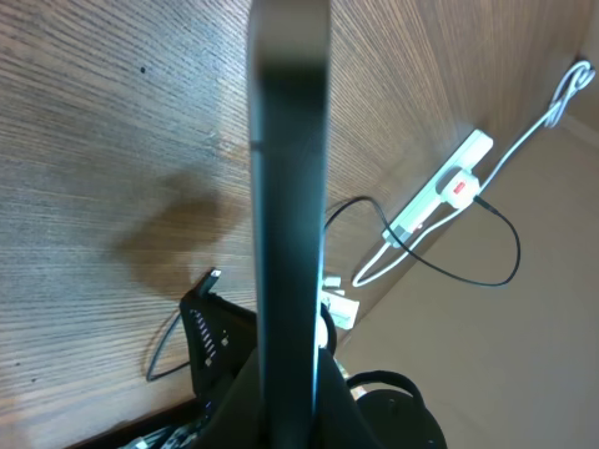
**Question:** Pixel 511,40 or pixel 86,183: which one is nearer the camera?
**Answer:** Pixel 86,183

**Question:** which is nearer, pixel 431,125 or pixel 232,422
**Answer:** Pixel 232,422

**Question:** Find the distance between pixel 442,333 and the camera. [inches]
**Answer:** ~36.9 in

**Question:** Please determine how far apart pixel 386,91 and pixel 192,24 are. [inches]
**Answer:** ~7.6 in

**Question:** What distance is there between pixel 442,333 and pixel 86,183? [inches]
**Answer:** ~35.5 in

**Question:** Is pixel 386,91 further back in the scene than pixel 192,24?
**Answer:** Yes

